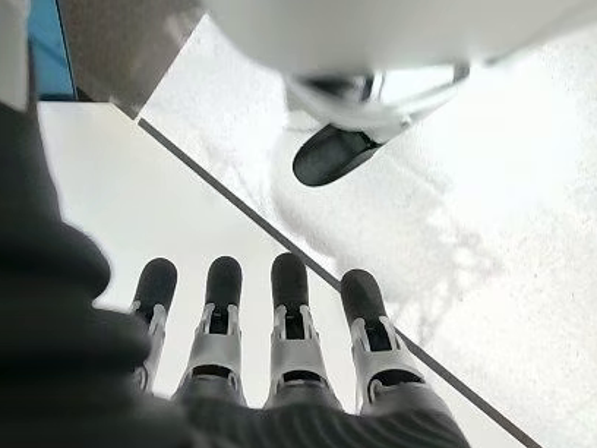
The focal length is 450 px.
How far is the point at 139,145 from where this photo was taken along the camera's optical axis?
51.6 cm

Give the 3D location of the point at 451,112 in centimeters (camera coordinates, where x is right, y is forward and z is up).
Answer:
(18.6, 59.3, 14.1)

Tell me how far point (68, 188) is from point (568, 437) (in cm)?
68.9

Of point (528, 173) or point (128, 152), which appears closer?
point (128, 152)

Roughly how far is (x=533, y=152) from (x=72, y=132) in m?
0.53

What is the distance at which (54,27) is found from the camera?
1.261 ft

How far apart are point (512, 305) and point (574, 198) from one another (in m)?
0.15

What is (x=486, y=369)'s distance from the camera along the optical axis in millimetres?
675

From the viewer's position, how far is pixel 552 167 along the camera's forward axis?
59.9cm

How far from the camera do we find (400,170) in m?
0.62

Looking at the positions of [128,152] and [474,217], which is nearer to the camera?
[128,152]

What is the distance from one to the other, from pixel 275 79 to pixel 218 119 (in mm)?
97

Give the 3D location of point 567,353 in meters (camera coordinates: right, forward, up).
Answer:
(0.329, 0.656, -0.157)

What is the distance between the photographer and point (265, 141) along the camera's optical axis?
629 millimetres

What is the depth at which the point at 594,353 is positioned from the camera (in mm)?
653

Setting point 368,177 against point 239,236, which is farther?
point 368,177

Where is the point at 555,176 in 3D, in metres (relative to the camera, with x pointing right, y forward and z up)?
(0.301, 0.601, 0.061)

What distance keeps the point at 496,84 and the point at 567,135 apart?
0.10 meters

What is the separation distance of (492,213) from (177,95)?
443mm

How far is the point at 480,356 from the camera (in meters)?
0.67

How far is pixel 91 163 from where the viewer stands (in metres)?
0.41
